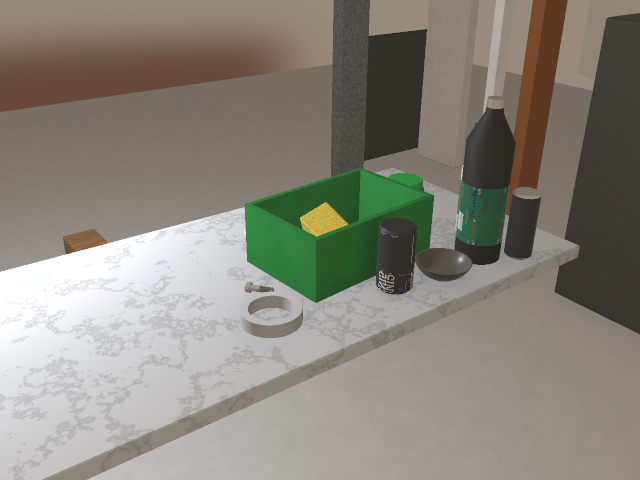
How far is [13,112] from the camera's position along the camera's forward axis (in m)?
4.928

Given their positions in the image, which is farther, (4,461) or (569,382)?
(569,382)

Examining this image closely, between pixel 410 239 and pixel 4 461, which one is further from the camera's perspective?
pixel 410 239

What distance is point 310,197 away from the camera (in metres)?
1.312

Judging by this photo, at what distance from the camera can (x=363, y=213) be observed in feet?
4.647

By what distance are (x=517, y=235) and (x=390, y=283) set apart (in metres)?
0.289

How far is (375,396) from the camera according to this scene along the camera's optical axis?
2.059 meters

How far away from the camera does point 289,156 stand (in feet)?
13.401

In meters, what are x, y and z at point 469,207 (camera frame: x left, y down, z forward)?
(-0.277, -0.060, 1.228)

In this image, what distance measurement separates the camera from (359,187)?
1.400 m

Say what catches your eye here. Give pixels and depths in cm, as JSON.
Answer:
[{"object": "can", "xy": [396, 255], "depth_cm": 112.6}]

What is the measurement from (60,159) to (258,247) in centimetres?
317.6

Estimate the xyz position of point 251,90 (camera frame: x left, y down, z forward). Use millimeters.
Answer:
(579, -1264, 5596)

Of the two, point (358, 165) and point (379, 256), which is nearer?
point (379, 256)

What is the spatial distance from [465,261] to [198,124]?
3735mm

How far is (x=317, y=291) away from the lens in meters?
1.130

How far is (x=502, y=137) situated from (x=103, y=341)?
75.2cm

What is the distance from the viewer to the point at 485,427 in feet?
6.359
